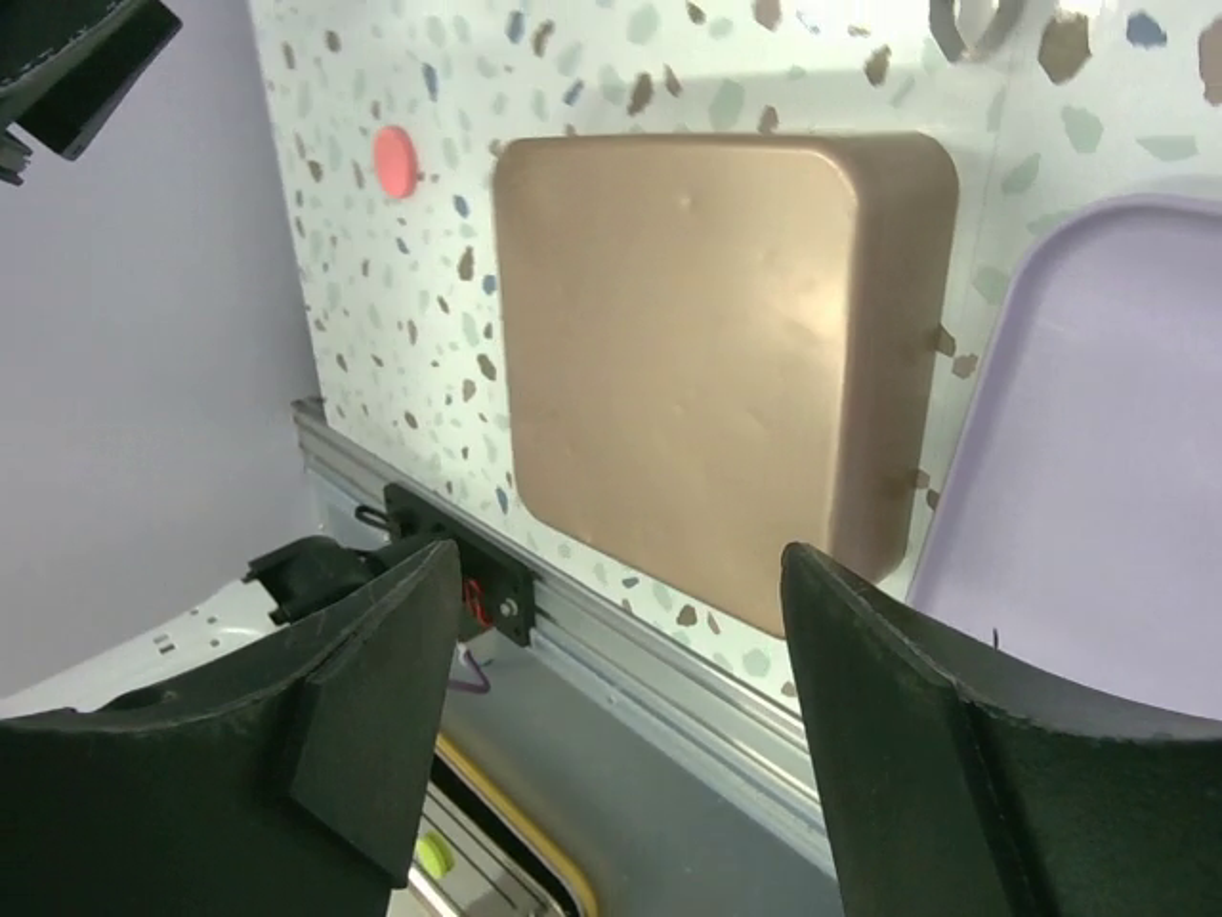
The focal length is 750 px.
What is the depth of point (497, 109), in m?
0.414
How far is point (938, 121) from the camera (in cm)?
25.5
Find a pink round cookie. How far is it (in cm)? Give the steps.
Location: (396, 163)
Edge pixels: (396, 127), (396, 197)
Size in pixels = 197 − 127 = 70 px
Physical size ≈ 4.4 cm
Distance = focal length × physical size / size in pixels = 750 × 4.4 / 70 = 47.1 cm
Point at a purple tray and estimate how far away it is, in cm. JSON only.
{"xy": [1075, 543], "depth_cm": 26.2}
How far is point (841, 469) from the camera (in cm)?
25.4
